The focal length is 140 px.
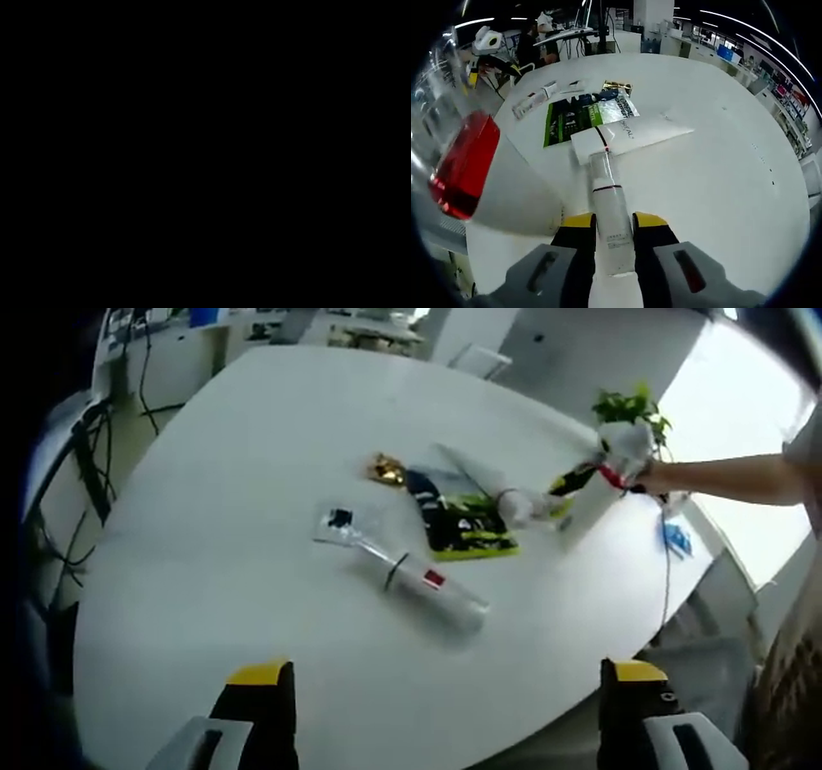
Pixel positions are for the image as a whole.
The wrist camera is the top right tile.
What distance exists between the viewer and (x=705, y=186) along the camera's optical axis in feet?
0.47

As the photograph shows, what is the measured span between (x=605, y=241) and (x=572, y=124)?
0.562ft

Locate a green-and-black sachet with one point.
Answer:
(581, 112)

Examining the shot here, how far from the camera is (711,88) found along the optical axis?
32.3cm

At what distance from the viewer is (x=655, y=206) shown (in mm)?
133

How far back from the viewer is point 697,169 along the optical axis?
0.16 meters

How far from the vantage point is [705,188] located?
0.14 metres

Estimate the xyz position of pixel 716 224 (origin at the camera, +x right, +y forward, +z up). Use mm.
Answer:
(122, 112, -86)

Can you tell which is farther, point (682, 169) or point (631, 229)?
point (682, 169)

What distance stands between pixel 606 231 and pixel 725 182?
0.568 ft

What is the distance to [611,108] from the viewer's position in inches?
8.87

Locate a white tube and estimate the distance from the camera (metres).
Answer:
[629,136], 0.157 metres

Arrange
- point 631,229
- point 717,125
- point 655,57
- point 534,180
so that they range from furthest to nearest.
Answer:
point 655,57, point 717,125, point 534,180, point 631,229

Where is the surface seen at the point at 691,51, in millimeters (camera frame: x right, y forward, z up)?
(1548, 1825, 2077)

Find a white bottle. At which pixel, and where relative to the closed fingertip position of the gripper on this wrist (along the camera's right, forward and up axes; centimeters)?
(609,221), offset (-1.6, -3.0, 0.1)

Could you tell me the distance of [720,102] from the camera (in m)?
0.27

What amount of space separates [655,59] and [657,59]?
20 millimetres

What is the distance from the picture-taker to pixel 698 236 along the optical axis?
10.8 cm

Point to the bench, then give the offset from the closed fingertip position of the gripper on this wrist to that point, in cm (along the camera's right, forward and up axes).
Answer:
(719,160), offset (15.1, 3.7, 4.4)

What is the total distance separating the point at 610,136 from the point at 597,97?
0.13 meters

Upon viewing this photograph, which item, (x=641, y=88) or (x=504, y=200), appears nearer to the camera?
(x=504, y=200)

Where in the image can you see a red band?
[459, 160]
